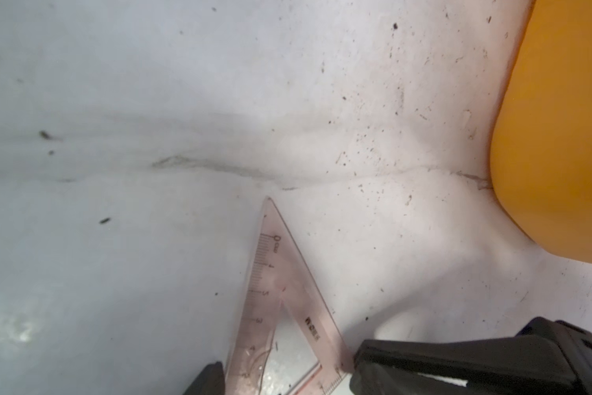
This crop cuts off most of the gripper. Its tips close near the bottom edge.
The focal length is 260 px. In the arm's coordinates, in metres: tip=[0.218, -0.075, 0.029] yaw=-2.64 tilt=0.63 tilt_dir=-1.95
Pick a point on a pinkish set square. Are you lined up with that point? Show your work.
Pinkish set square: pixel (292, 299)
Where the gripper would land, going straight down: (277, 356)
Gap right in the picture ~ 0.007 m
Gap up in the picture ~ 0.023 m
Picture right, in the arm's axes = (cos(yaw), sin(yaw)) = (cos(-2.64), sin(-2.64)) = (-0.877, -0.481)
Picture up, in the arm's axes = (-sin(yaw), cos(yaw)) = (0.481, -0.877)
Move = gap right * picture right + gap up * picture up = 0.007 * (-0.877, -0.481) + 0.023 * (0.481, -0.877) = (0.005, -0.024) m
Goal = tip + move = (0.218, -0.075) + (0.005, -0.024) = (0.223, -0.099) m
Distance to move = sqrt(0.005**2 + (-0.024)**2) = 0.025 m
Lined up (within 0.02 m)? 0.025 >= 0.02, so no
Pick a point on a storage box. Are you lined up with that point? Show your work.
Storage box: pixel (561, 140)
Where the gripper would land, going straight down: (277, 356)
Gap right in the picture ~ 0.140 m
Gap up in the picture ~ 0.090 m
Picture right, in the arm's axes = (cos(yaw), sin(yaw)) = (cos(-2.64), sin(-2.64)) = (-0.877, -0.481)
Picture up, in the arm's axes = (-sin(yaw), cos(yaw)) = (0.481, -0.877)
Move = gap right * picture right + gap up * picture up = 0.140 * (-0.877, -0.481) + 0.090 * (0.481, -0.877) = (-0.079, -0.146) m
Goal = tip + move = (0.218, -0.075) + (-0.079, -0.146) = (0.139, -0.221) m
Distance to move = sqrt((-0.079)**2 + (-0.146)**2) = 0.166 m
Lined up (within 0.02 m)? 0.166 >= 0.02, so no
